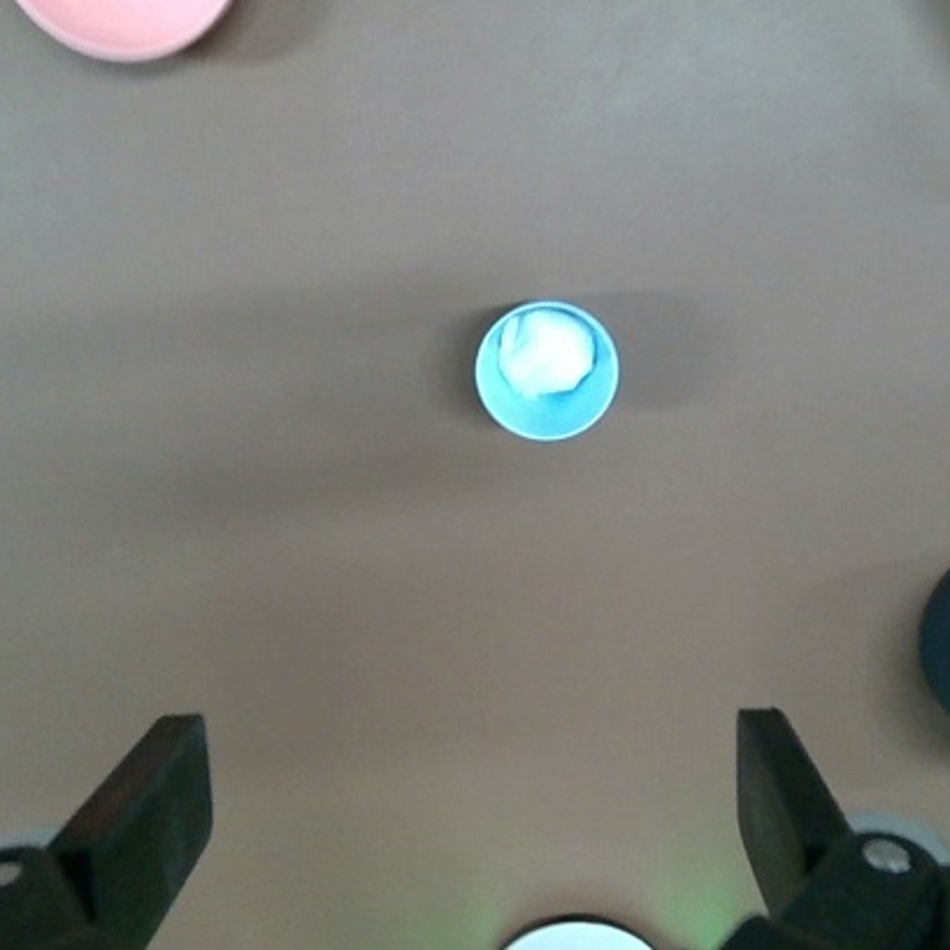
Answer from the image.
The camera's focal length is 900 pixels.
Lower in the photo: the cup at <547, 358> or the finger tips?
the finger tips
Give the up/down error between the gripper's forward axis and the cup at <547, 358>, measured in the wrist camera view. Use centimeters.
up by 3.8 cm
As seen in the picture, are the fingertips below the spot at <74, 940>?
nope
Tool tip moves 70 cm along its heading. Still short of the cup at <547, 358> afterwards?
nope
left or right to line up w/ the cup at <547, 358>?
right
